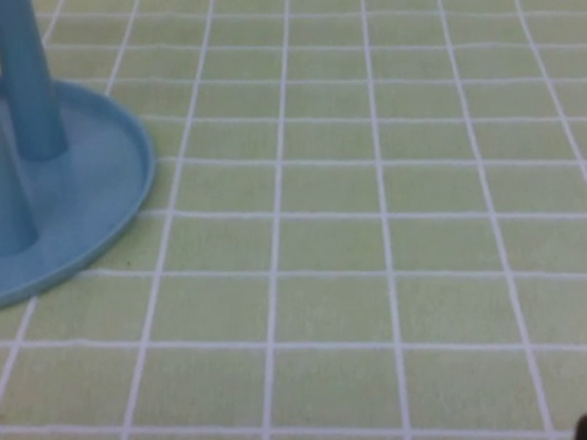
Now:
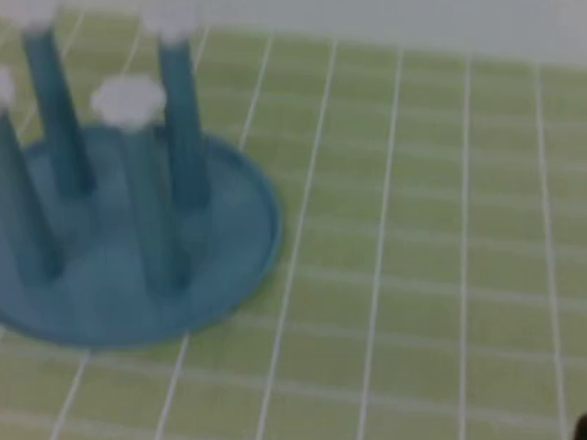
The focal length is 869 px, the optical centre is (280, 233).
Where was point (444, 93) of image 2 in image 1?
[345, 27]
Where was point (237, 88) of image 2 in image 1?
[101, 42]
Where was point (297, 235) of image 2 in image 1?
[177, 178]
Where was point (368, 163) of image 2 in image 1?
[261, 100]
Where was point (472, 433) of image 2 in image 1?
[414, 373]
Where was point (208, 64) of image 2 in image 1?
[66, 21]
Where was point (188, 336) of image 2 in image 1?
[34, 301]
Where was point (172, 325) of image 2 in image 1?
[11, 288]
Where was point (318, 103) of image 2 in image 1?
[198, 48]
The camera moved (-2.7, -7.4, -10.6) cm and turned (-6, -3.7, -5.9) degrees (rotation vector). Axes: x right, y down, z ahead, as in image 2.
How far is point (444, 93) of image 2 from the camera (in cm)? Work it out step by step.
Same point in image 1: (345, 27)
Lens distortion: small
With the camera's turn undone = (345, 27) rotated by (6, 3.7, 5.9) degrees = (431, -63)
Disparity in y = -63 − 93 = -156 px
Pixels from centre = -63 − 233 = -296 px
Depth = (focal length × move down − pixels from centre × move ahead) ÷ disparity = (869 × (-7.4) − (-296) × (-10.6)) ÷ (-156) = (-6430.6 − 3137.6) ÷ (-156) = -9568.2 ÷ (-156) = 61.3 cm
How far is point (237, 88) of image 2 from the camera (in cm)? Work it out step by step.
Same point in image 1: (101, 42)
Lens distortion: small
With the camera's turn undone = (101, 42) rotated by (6, 3.7, 5.9) degrees = (180, -68)
Disparity in y = -68 − 88 = -156 px
Pixels from centre = -68 − 233 = -301 px
Depth = (focal length × move down − pixels from centre × move ahead) ÷ disparity = (869 × (-7.4) − (-301) × (-10.6)) ÷ (-156) = (-6430.6 − 3190.6) ÷ (-156) = -9621.2 ÷ (-156) = 61.7 cm
